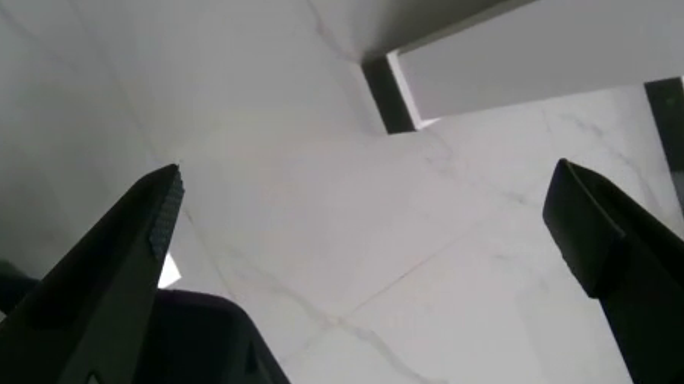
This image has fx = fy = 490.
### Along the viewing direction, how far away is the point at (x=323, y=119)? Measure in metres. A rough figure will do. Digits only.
0.90

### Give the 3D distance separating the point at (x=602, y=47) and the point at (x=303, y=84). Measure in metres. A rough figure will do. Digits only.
0.49

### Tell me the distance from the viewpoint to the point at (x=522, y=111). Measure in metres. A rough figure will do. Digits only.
1.11

